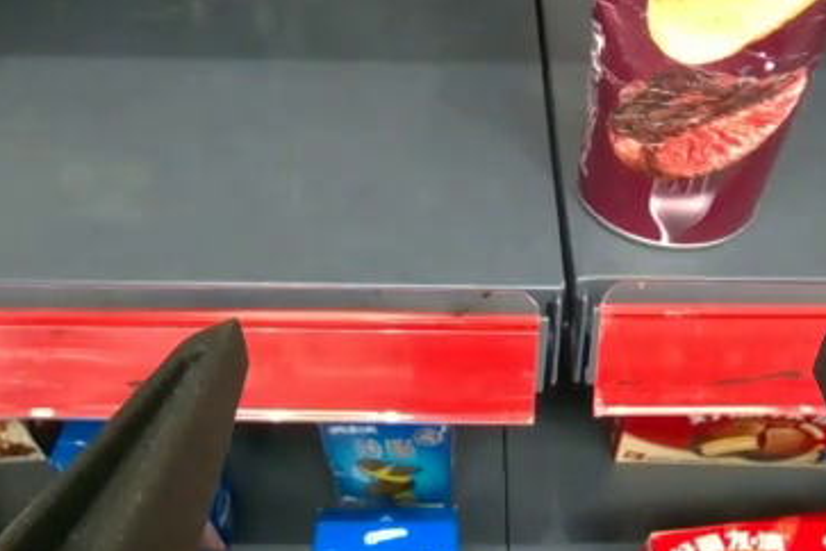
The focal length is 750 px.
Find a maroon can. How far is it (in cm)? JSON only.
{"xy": [711, 28], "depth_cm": 20.0}
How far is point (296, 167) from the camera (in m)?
0.282
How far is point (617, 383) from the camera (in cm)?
25.5
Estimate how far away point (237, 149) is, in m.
0.289
